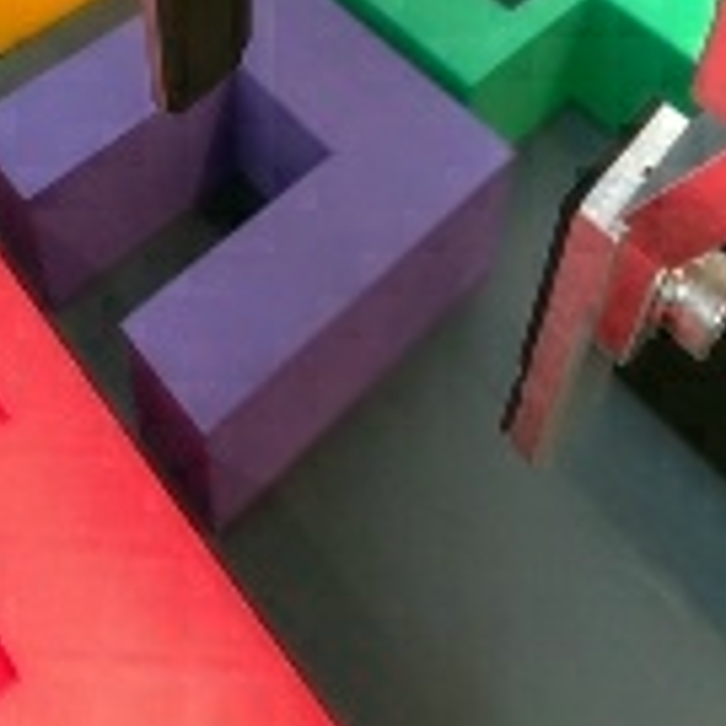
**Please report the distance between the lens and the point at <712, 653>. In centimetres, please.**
18.6 centimetres

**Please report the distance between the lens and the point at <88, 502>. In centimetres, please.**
13.1 centimetres

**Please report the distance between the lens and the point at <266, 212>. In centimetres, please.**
20.0 centimetres

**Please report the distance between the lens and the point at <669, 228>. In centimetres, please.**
10.8 centimetres

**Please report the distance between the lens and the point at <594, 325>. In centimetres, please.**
12.1 centimetres

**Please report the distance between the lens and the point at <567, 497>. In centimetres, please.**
20.3 centimetres

